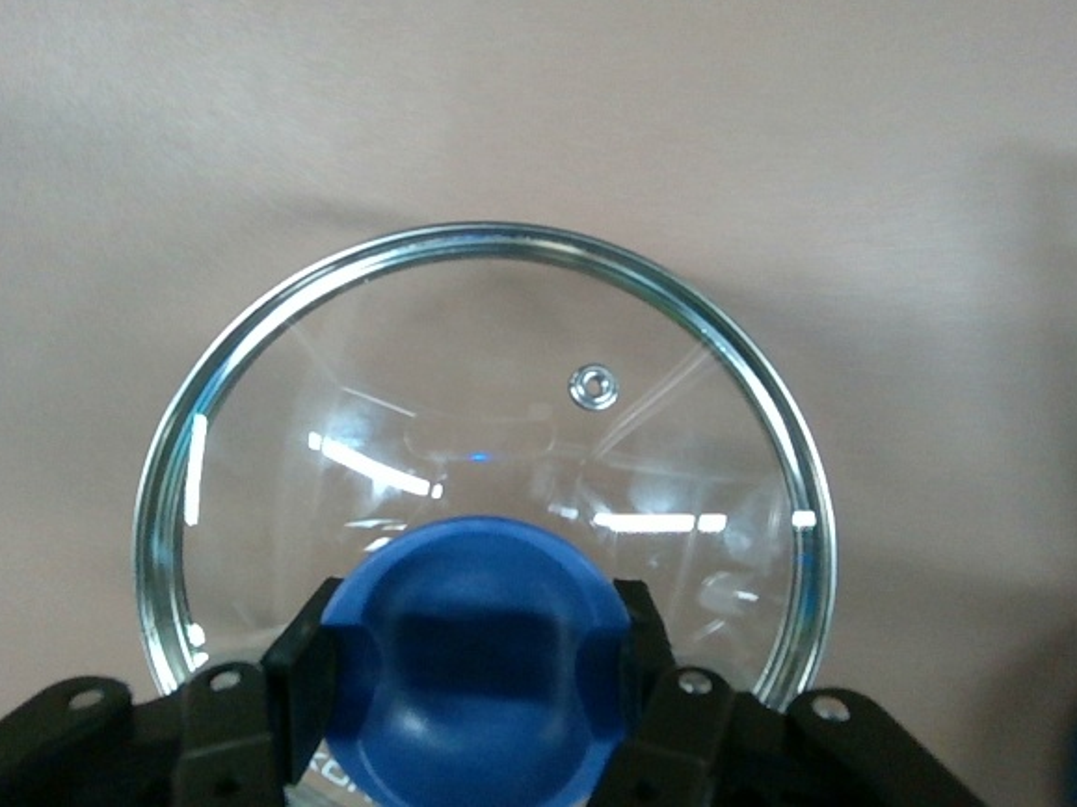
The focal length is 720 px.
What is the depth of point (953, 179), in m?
0.27
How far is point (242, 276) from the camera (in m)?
0.27
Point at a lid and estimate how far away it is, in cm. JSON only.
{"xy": [516, 370], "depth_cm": 26.0}
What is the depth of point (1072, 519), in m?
0.30
